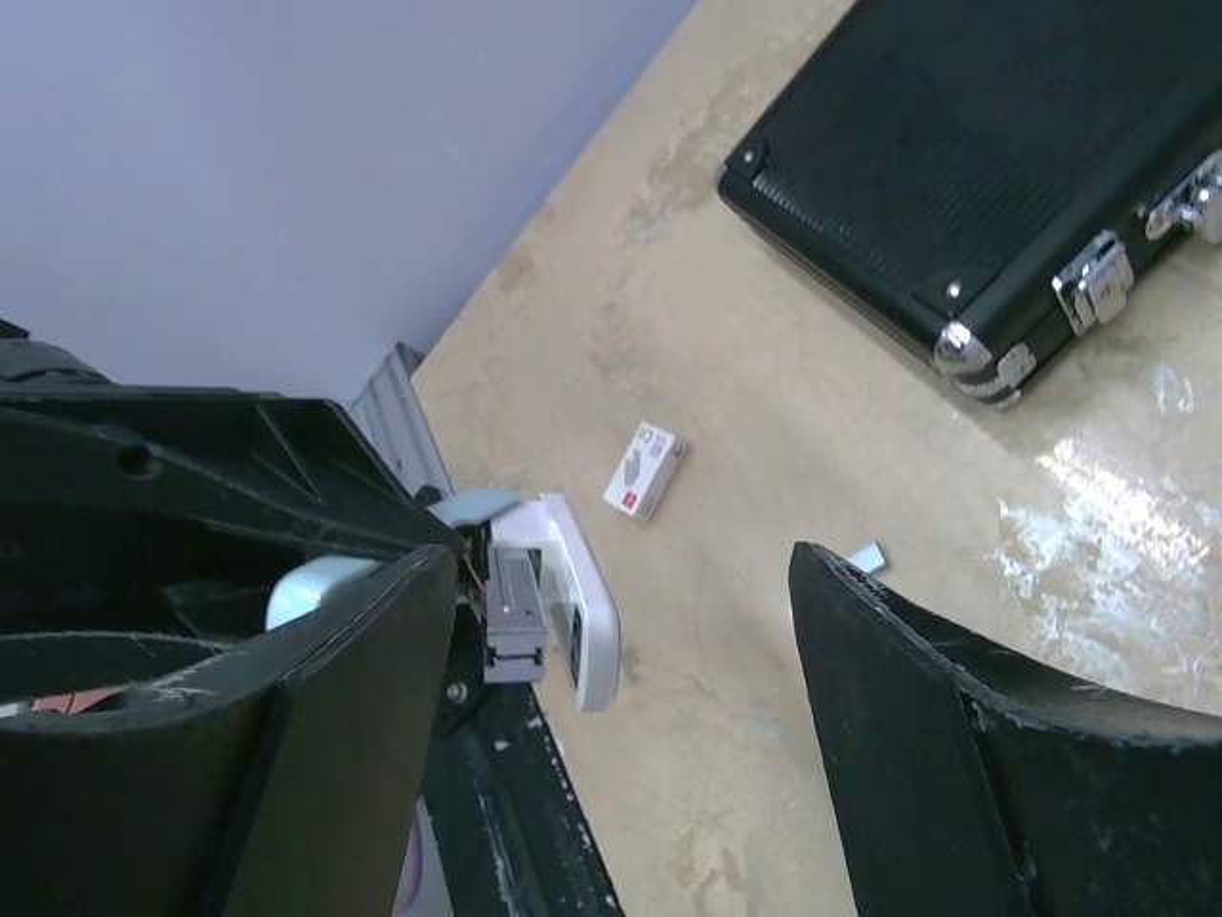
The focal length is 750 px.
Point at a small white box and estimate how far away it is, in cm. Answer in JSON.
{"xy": [634, 491], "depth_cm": 44.4}
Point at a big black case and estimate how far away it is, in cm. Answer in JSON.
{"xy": [961, 161], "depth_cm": 31.8}
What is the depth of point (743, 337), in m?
0.450
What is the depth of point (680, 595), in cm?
41.6
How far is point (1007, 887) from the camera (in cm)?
6.9
